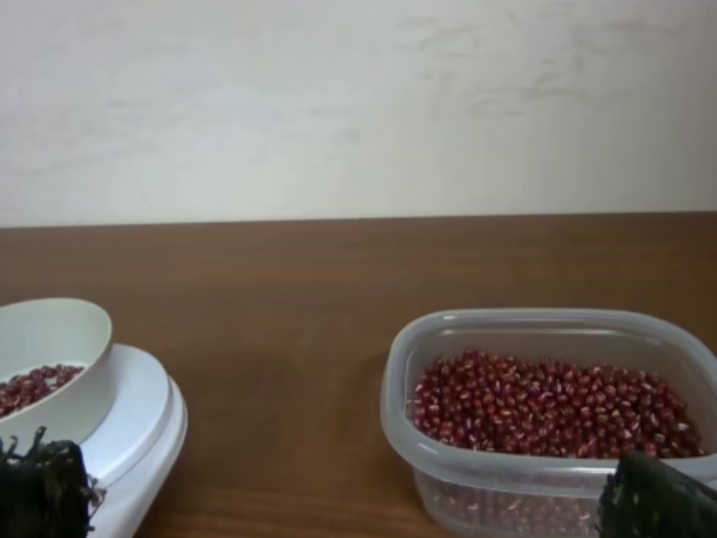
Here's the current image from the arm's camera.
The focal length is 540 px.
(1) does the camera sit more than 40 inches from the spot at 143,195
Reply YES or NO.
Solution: NO
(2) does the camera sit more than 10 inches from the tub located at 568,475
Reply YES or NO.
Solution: NO
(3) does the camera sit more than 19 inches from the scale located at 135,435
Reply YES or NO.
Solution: NO
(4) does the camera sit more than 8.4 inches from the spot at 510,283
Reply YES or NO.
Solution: YES
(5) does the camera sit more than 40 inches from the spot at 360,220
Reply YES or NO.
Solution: NO
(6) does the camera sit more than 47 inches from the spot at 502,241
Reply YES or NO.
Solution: NO
